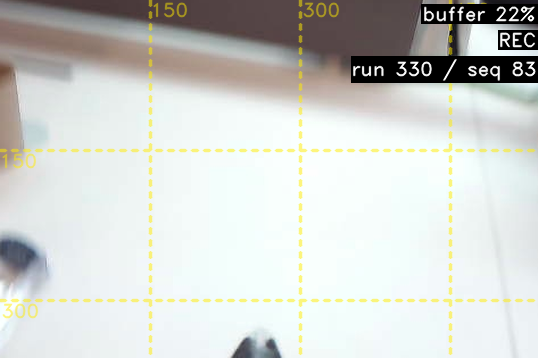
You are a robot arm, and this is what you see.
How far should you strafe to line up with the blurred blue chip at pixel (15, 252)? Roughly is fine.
8 inches to the left
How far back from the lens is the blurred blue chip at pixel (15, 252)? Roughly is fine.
15 inches
